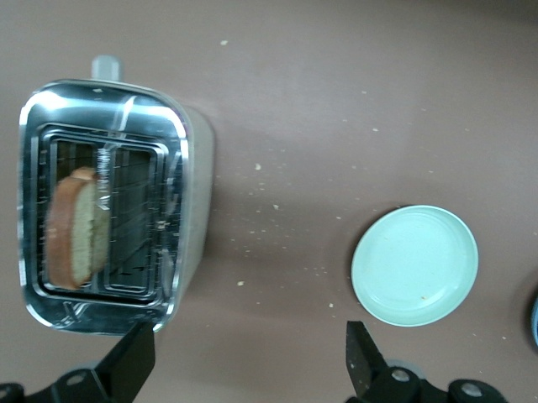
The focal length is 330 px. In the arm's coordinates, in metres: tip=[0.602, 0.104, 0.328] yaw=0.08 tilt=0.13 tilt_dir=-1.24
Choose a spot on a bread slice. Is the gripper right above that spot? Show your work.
Bread slice: at (77, 222)
Going straight down, the gripper lands at: (257, 200)
Offset right in the image ≈ -0.147 m
Offset up in the image ≈ 0.028 m, after correcting for the viewing angle (in raw pixels, the point is below the landing spot)
Image right, in the arm's axes = (cos(yaw), sin(yaw)) = (cos(0.08), sin(0.08)) = (0.997, 0.080)
Image up, in the arm's axes = (-sin(yaw), cos(yaw)) = (-0.080, 0.997)
Move = offset right × image right + offset up × image up = -0.147 × (0.997, 0.080) + 0.028 × (-0.080, 0.997) = (-0.149, 0.016) m
New position = tip + move = (0.602, 0.104) + (-0.149, 0.016) = (0.453, 0.120) m
Distance to move = √((-0.149)² + 0.016²) = 0.150 m
Lined up (within 0.02 m)? 0.150 ≥ 0.02, so no
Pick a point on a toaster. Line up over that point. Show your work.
Toaster: at (146, 144)
Going straight down, the gripper lands at: (257, 200)
Offset right in the image ≈ -0.096 m
Offset up in the image ≈ 0.089 m
Image right, in the arm's axes = (cos(yaw), sin(yaw)) = (cos(0.08), sin(0.08)) = (0.997, 0.080)
Image up, in the arm's axes = (-sin(yaw), cos(yaw)) = (-0.080, 0.997)
Move = offset right × image right + offset up × image up = -0.096 × (0.997, 0.080) + 0.089 × (-0.080, 0.997) = (-0.103, 0.081) m
New position = tip + move = (0.602, 0.104) + (-0.103, 0.081) = (0.499, 0.185) m
Distance to move = √((-0.103)² + 0.081²) = 0.131 m
Lined up already (within 0.02 m)? 0.131 ≥ 0.02, so no
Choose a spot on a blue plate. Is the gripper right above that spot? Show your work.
Blue plate: at (415, 259)
Going straight down, the gripper lands at: (257, 200)
Offset right in the image ≈ 0.249 m
Offset up in the image ≈ -0.102 m
Image right, in the arm's axes = (cos(yaw), sin(yaw)) = (cos(0.08), sin(0.08)) = (0.997, 0.080)
Image up, in the arm's axes = (-sin(yaw), cos(yaw)) = (-0.080, 0.997)
Move = offset right × image right + offset up × image up = 0.249 × (0.997, 0.080) + (-0.102) × (-0.080, 0.997) = (0.256, -0.082) m
New position = tip + move = (0.602, 0.104) + (0.256, -0.082) = (0.858, 0.022) m
Distance to move = √(0.256² + (-0.082)²) = 0.269 m
Lined up (within 0.02 m)? 0.269 ≥ 0.02, so no
